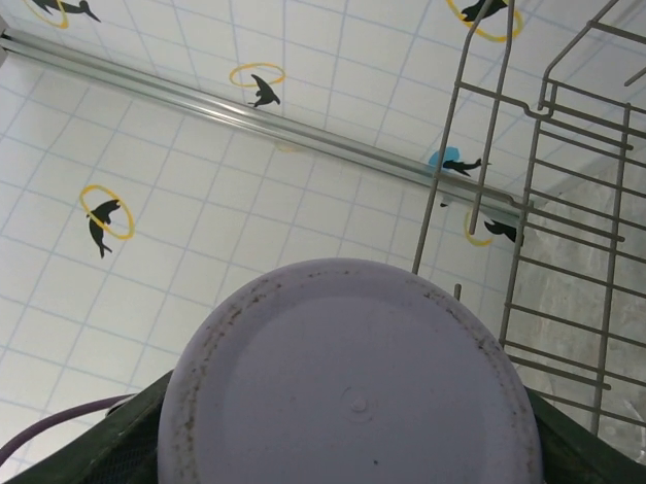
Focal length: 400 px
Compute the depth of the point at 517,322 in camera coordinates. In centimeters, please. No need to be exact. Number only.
59

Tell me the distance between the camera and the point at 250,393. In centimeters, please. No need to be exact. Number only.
8

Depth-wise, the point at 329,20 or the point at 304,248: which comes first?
point at 329,20

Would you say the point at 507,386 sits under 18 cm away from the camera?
Yes

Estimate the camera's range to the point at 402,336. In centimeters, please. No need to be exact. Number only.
8

